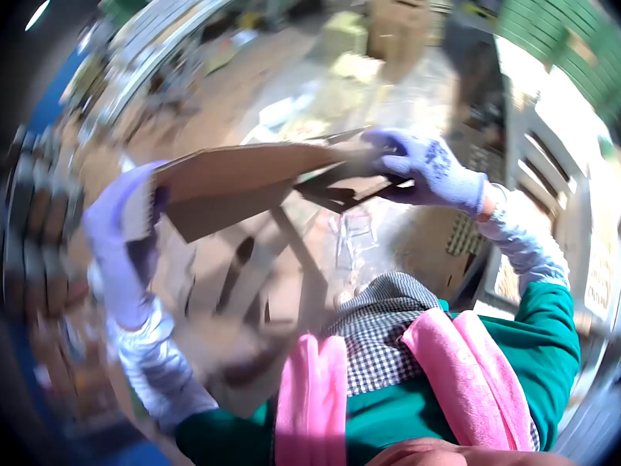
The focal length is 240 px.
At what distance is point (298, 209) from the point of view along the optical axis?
3.216 ft

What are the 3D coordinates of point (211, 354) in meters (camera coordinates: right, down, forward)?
(-0.588, 0.721, 1.198)

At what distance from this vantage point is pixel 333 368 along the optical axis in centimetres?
26.0

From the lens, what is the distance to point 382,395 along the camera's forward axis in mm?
215

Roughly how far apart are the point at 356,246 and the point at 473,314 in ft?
3.931

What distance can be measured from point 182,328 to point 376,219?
4.600ft

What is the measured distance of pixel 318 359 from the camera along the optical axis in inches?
10.61

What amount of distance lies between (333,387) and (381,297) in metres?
0.511

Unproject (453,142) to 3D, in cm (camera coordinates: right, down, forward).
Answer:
(104.3, -65.2, 142.0)

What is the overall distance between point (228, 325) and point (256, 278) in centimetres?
31.7

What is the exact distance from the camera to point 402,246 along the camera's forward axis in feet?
4.691

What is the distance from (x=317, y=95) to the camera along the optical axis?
1326 millimetres

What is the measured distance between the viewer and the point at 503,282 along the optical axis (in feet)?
1.733

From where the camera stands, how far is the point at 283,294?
1.399 meters

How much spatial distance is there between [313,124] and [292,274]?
36.62 inches

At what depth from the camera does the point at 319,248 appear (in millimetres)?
1479

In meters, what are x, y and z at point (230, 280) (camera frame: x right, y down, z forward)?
(-0.439, 0.264, 1.249)
